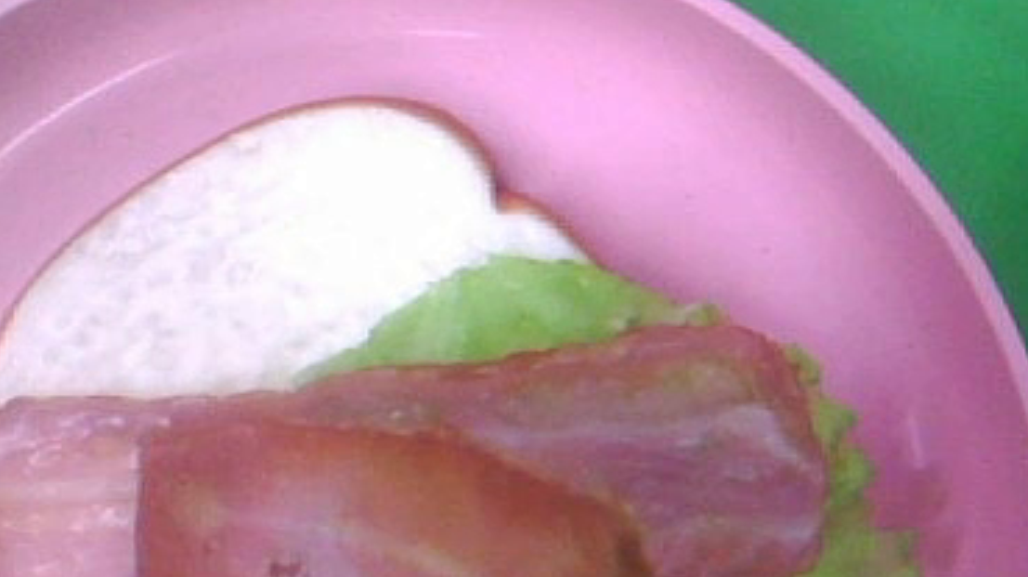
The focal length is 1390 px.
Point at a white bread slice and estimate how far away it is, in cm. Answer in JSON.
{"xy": [249, 263], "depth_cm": 20.7}
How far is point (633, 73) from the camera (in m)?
0.222
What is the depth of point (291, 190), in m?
0.208
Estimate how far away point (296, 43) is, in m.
0.218
